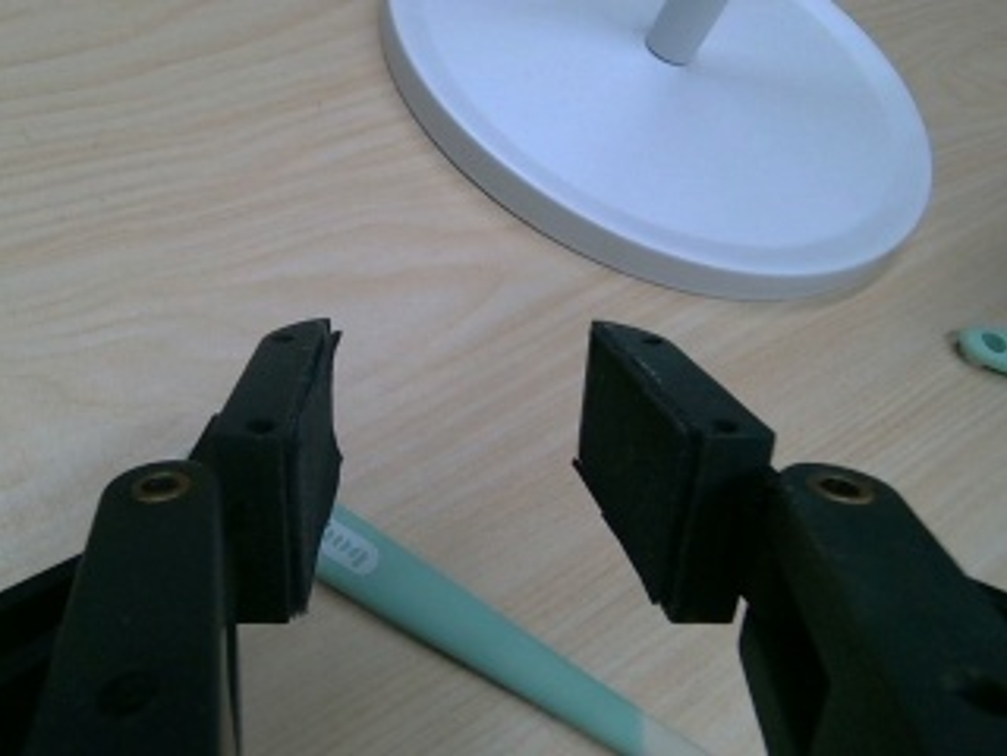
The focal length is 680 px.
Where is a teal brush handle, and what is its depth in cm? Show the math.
Pixel: (372, 568)
Endpoints: (487, 675), (519, 627)
Size in pixels = sqrt((519 - 487)^2 + (675 - 627)^2) = 58 px
True size ≈ 1.1 cm
Depth = focal length * true size / size in pixels = 680 * 1.1 / 58 = 12.9 cm
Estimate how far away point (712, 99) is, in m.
0.24
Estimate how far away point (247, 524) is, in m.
0.08
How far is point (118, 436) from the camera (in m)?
0.15
